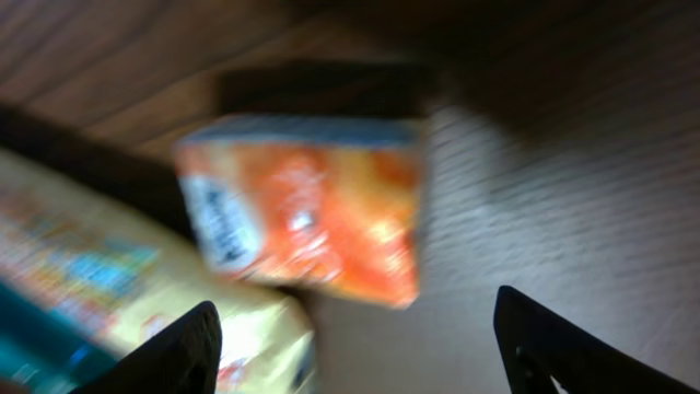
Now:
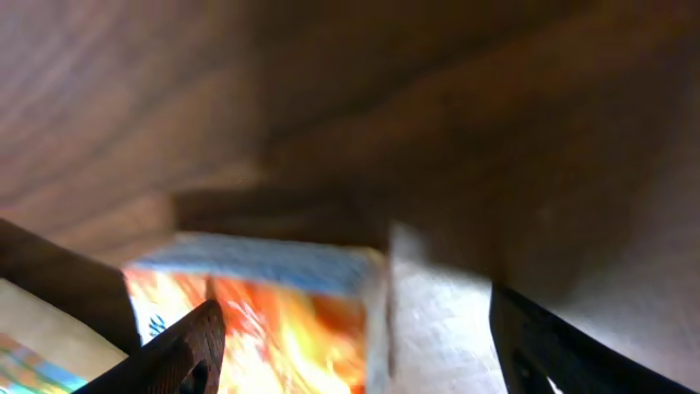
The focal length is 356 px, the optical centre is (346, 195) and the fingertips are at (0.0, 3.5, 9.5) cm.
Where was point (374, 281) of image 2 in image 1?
[423, 143]
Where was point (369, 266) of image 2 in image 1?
[415, 134]
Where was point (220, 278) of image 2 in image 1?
[278, 145]
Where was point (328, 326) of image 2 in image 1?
[385, 176]
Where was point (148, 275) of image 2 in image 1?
[201, 149]
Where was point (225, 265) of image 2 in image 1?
[281, 134]
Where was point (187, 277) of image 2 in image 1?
[244, 146]
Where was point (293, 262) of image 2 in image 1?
[344, 130]
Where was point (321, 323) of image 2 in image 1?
[379, 173]
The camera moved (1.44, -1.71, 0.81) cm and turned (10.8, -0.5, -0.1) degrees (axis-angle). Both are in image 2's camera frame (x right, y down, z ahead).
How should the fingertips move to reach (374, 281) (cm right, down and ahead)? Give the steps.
Match in image 1: (423, 143)
Lens distortion: small
Without the rotation = (423, 143) rotated by (-10.8, 0.5, 0.1) degrees = (426, 211)
Shift in y = 211 - 281 = -70 px
Pixels from centre = 211 - 195 = 16 px
Depth = (focal length * move down - pixels from centre * move ahead) / shift = (356 * (-1.71) - 16 * 0.81) / (-70) = (-608.76 - 12.96) / (-70) = -621.72 / (-70) = 8.9 cm
Right of the camera = (x - centre x) * depth / focal length = (374 - 346) * 8.9 / 356 = 0.7 cm
Down from the camera = (y - centre y) * depth / focal length = (281 - 195) * 8.9 / 356 = 2.1 cm
Offset = (right, down, depth) - fingertips = (0.7, 2.1, 8.9) - (0.0, 3.5, 9.5) = (0.7, -1.4, -0.6) cm
Between the fingers? maybe
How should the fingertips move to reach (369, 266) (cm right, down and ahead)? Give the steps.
Match in image 1: (415, 134)
Lens distortion: small
Without the rotation = (415, 134) rotated by (-10.8, 0.5, 0.1) degrees = (417, 202)
Shift in y = 202 - 266 = -64 px
Pixels from centre = 202 - 195 = 7 px
Depth = (focal length * move down - pixels from centre * move ahead) / shift = (356 * (-1.71) - 7 * 0.81) / (-64) = (-608.76 - 5.67) / (-64) = -614.43 / (-64) = 9.6 cm
Right of the camera = (x - centre x) * depth / focal length = (369 - 346) * 9.6 / 356 = 0.6 cm
Down from the camera = (y - centre y) * depth / focal length = (266 - 195) * 9.6 / 356 = 1.9 cm
Offset = (right, down, depth) - fingertips = (0.6, 1.9, 9.6) - (0.0, 3.5, 9.5) = (0.6, -1.6, 0.1) cm
Between the fingers? maybe
